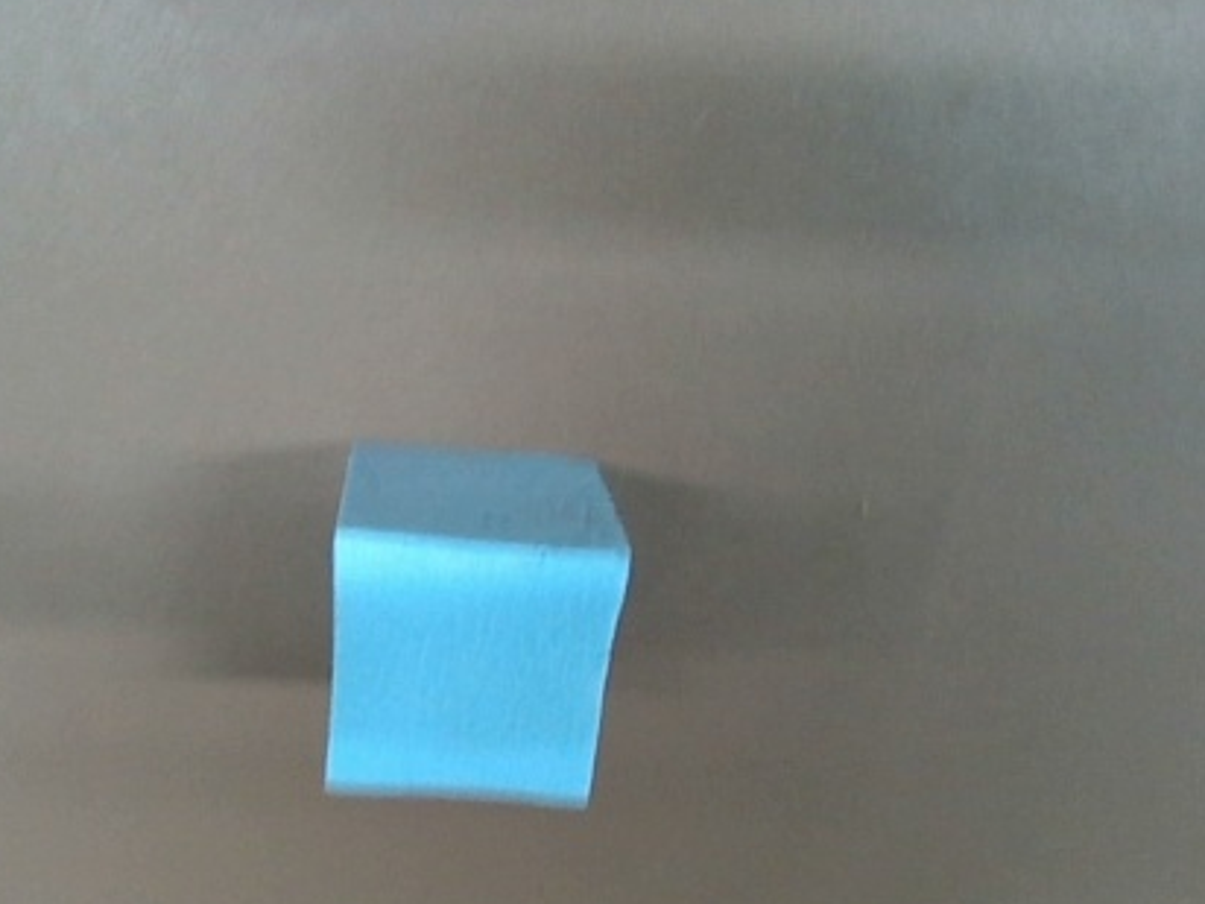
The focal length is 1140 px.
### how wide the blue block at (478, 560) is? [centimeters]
About 5.5 cm across.

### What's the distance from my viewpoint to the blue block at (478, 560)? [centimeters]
21.9 cm, roughly.

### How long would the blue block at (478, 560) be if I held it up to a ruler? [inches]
3.1 in end to end.

